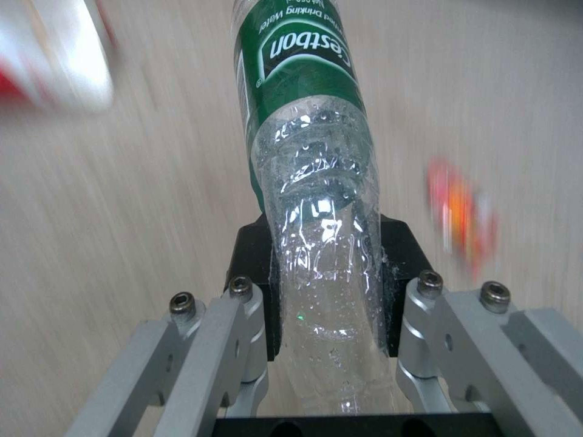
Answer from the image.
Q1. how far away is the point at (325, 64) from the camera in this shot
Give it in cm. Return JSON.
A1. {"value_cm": 10.7}

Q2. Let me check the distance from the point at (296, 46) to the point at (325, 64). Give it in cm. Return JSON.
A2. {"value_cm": 1.2}

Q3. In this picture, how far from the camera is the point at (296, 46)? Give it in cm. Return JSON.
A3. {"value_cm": 10.9}

